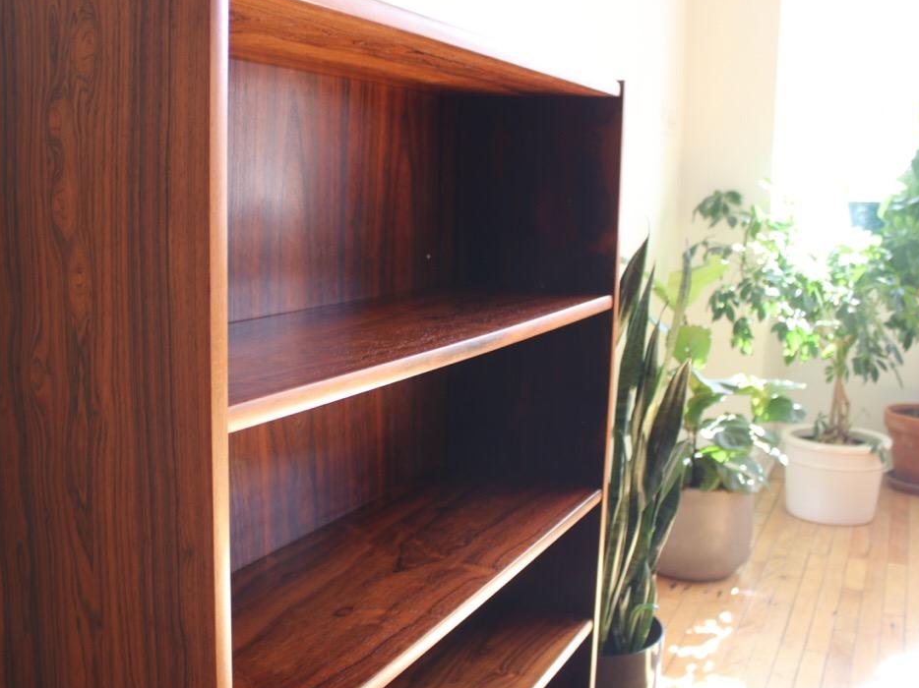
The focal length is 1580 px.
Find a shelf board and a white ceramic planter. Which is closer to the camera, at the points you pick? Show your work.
Shelf board: pixel (376, 39), depth: about 181.7 cm
White ceramic planter: pixel (833, 477), depth: about 439.3 cm
Depths: 181.7 < 439.3
Answer: shelf board
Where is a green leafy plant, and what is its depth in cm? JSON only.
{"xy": [639, 463], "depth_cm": 273.0}
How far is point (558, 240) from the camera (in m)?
2.46
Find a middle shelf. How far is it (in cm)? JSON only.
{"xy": [376, 344], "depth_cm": 187.1}
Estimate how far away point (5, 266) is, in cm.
163.4
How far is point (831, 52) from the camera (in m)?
5.10
